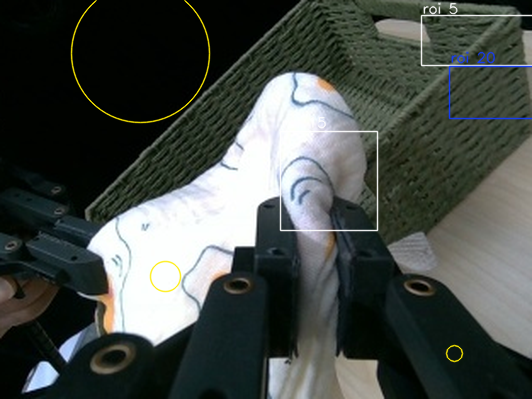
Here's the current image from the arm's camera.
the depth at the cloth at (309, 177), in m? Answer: 0.100 m
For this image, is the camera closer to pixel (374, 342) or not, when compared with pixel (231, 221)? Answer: Yes
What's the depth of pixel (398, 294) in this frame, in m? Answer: 0.066 m
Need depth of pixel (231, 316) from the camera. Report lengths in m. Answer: 0.061 m
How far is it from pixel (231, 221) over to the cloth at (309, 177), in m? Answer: 0.051 m
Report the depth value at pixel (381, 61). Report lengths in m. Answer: 0.435 m
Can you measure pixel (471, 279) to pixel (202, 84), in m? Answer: 0.955 m
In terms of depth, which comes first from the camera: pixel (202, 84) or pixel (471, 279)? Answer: Pixel (471, 279)
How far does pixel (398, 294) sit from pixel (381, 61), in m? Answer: 0.426 m
